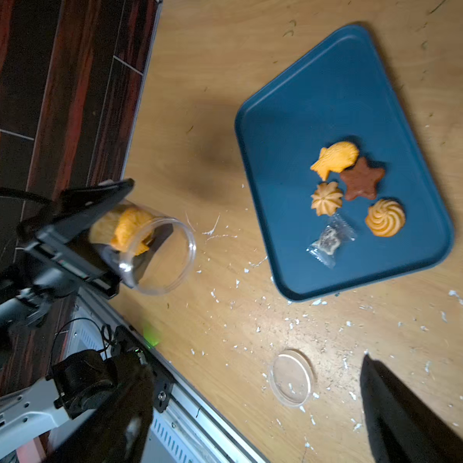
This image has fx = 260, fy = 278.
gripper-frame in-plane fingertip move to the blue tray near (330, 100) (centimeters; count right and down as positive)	[10, -8]
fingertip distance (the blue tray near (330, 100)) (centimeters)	35
